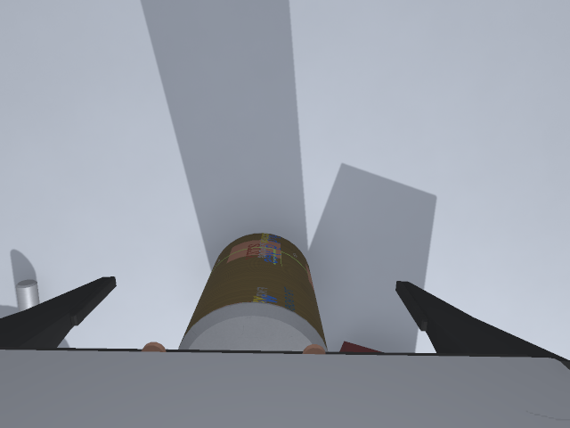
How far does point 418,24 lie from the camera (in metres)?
0.226

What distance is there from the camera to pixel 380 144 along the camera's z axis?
245mm

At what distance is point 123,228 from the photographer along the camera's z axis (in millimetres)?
257

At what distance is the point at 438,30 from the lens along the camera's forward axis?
0.747 ft

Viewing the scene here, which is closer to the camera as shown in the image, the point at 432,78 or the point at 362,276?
the point at 432,78

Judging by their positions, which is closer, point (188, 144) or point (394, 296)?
point (188, 144)

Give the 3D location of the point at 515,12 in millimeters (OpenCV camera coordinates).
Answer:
(149, -130, 226)

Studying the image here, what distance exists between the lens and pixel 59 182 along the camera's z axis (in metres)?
0.247

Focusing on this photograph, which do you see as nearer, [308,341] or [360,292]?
[308,341]

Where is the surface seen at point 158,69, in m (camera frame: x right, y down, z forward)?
(-0.083, -0.095, 0.229)

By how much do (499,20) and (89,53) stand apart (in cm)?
26.6

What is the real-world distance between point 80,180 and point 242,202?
0.376 ft

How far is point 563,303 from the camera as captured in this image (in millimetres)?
281

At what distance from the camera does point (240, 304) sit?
0.515 ft

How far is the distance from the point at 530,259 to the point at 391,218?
0.380ft

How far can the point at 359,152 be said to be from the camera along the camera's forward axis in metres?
0.246

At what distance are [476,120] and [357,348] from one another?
19.1cm
